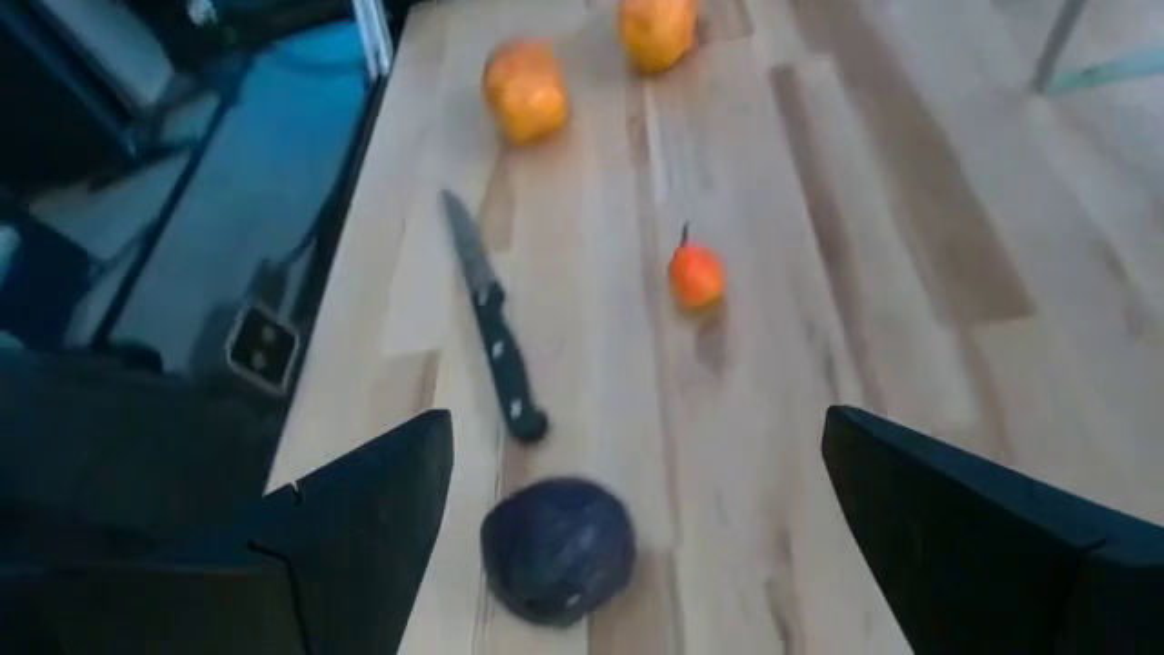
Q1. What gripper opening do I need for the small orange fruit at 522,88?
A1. 54mm

